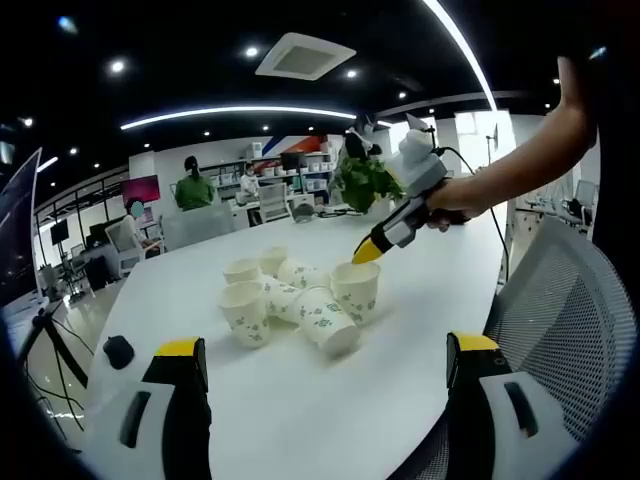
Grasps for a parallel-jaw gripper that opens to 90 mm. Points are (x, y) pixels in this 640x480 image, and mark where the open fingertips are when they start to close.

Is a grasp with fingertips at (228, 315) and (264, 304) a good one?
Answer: No

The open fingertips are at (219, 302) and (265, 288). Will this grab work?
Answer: No

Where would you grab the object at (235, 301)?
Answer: [[218, 320], [274, 302]]

